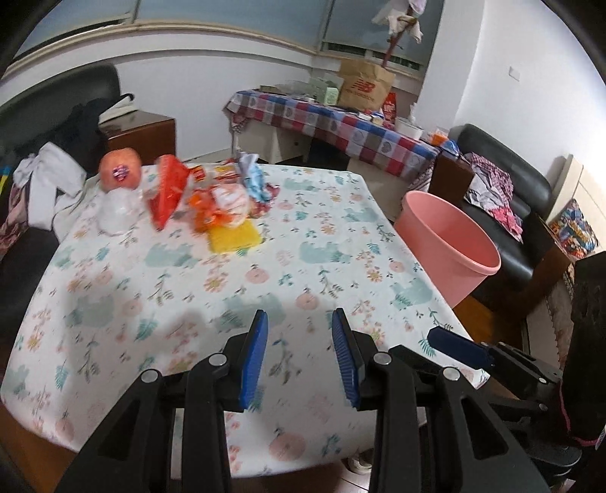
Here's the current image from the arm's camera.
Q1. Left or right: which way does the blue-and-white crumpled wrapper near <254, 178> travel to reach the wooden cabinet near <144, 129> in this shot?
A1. Left.

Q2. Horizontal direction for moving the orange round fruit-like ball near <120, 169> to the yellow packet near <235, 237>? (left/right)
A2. Right.

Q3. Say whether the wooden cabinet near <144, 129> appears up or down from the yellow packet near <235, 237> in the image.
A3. Up.

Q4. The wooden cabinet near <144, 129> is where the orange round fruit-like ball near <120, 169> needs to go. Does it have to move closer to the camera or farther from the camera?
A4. Farther.

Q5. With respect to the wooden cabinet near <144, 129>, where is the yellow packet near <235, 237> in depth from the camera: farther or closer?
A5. Closer.

